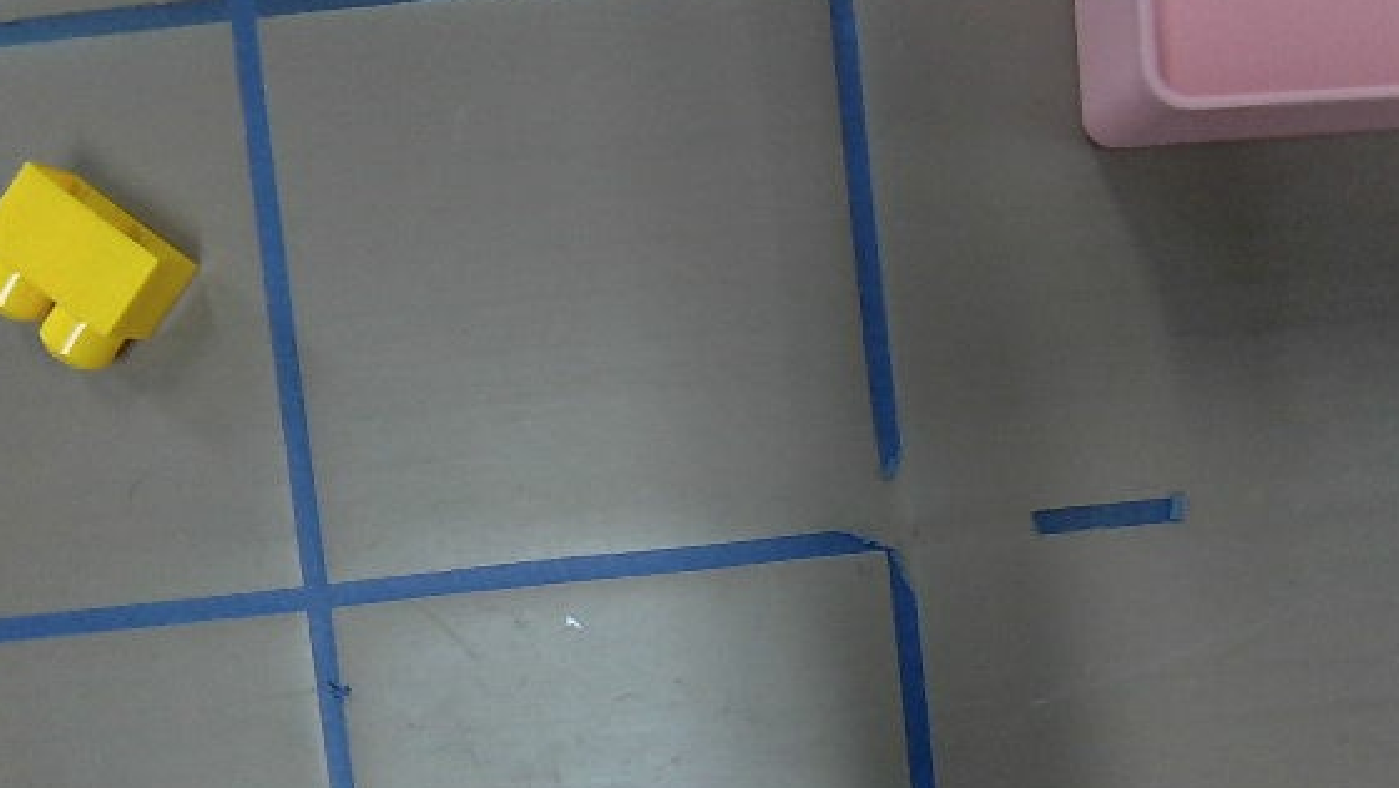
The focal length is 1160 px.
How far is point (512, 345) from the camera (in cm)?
47.1
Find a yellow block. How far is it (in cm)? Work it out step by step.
Location: (71, 263)
Endpoints: (33, 321), (118, 207)
Apparent size = sqrt((118 - 33)**2 + (321 - 207)**2) = 142 px
True size ~ 5.7 cm
Depth = focal length * true size / apparent size = 1160 * 5.7 / 142 = 46.6 cm
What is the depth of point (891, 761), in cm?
47.9
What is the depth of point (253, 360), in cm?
47.2
